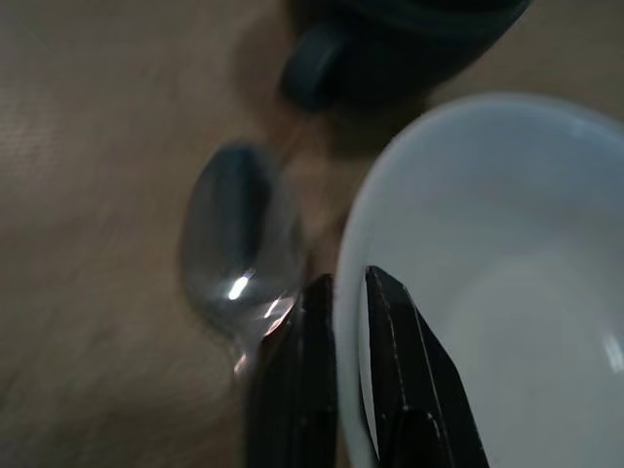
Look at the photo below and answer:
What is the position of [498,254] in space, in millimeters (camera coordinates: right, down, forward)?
(64, 8, 140)

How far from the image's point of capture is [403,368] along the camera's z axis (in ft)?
0.233

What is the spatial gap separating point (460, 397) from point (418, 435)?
0.010 metres

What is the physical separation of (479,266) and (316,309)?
0.078 meters

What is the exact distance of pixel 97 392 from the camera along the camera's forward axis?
0.356 feet

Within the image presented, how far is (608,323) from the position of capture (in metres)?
0.153

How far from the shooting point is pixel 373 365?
0.078 metres

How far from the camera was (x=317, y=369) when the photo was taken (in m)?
0.071

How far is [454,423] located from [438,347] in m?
0.016

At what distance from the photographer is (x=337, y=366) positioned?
81 millimetres

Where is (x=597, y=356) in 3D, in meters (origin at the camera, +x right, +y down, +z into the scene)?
(0.105, 0.047, 0.149)

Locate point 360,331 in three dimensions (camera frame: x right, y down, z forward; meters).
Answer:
(0.010, 0.023, 0.092)

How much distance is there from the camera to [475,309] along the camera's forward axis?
0.132 meters

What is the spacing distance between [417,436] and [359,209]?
0.049 metres

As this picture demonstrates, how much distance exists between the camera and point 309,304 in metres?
0.083

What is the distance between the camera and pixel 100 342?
0.113 m
